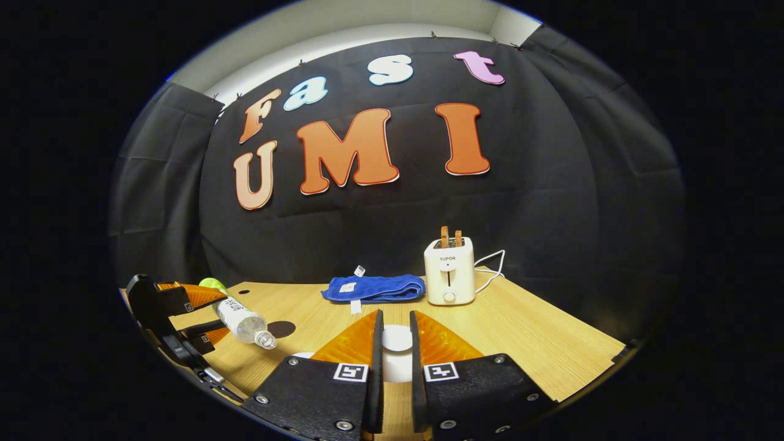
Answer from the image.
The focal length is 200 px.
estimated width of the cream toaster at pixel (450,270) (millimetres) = 109
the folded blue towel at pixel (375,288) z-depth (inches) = 20.2
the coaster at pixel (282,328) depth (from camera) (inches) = 13.6
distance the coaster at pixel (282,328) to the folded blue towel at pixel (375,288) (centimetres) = 28.1
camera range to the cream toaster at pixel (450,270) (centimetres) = 38.6
